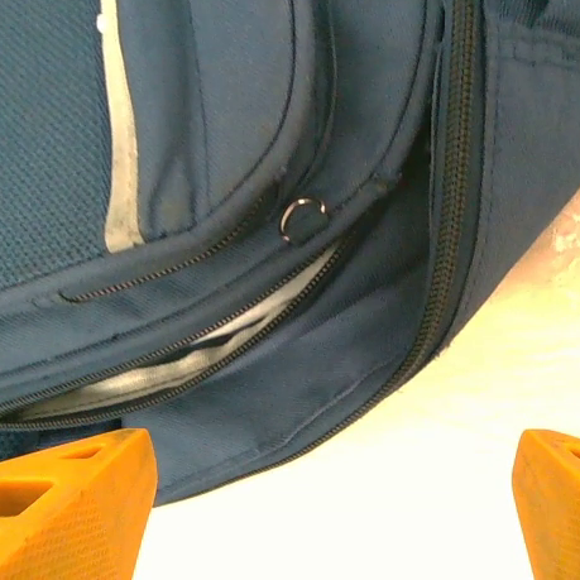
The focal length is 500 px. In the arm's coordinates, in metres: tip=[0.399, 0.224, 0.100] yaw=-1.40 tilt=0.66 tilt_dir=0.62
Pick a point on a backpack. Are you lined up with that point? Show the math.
Backpack: pixel (228, 197)
Where the gripper would land if lowered vertically: (415, 407)
Offset right in the image ≈ -0.023 m
Offset up in the image ≈ 0.054 m
Image right, in the arm's axes = (cos(yaw), sin(yaw)) = (cos(-1.40), sin(-1.40)) = (0.170, -0.985)
Image up, in the arm's axes = (-sin(yaw), cos(yaw)) = (0.985, 0.170)
Move = offset right × image right + offset up × image up = -0.023 × (0.170, -0.985) + 0.054 × (0.985, 0.170) = (0.049, 0.032) m
New position = tip + move = (0.399, 0.224) + (0.049, 0.032) = (0.448, 0.256) m
Length of the move = √(0.049² + 0.032²) = 0.059 m
Lined up (within 0.02 m)? 0.059 ≥ 0.02, so no
